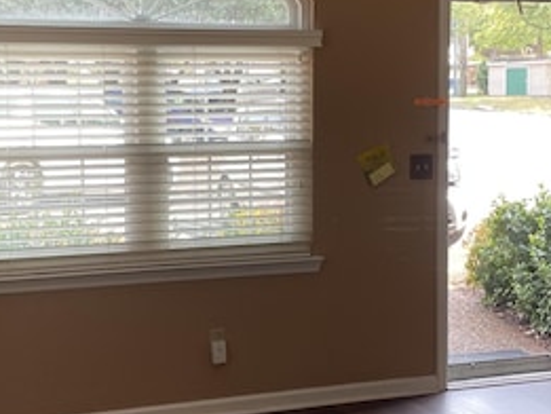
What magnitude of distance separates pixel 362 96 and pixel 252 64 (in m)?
0.53

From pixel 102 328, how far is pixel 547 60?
2.59 m

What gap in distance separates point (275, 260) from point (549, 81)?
1.77 m

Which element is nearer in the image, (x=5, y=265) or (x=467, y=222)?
(x=5, y=265)

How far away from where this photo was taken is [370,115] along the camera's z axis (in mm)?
4456

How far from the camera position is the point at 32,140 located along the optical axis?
394 centimetres

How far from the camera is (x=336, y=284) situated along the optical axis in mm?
4490

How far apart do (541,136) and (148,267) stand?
220cm

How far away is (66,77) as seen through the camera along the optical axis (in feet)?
13.0

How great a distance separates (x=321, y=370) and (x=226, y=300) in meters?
0.57

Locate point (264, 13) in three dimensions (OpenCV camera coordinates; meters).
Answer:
(-0.05, -0.84, 4.26)

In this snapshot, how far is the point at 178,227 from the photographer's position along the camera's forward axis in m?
4.21

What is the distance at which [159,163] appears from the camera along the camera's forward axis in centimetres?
415

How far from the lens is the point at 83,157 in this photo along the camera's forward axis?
13.2 ft

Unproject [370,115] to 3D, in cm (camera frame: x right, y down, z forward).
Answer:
(43, -42, 446)

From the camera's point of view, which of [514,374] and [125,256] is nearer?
[125,256]

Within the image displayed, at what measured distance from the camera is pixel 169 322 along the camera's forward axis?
4233mm

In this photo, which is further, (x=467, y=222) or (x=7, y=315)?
(x=467, y=222)

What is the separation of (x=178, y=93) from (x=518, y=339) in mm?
2291

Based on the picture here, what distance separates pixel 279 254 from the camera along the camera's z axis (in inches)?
173

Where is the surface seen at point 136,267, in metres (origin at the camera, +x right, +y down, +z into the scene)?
(-0.58, 0.25, 4.12)
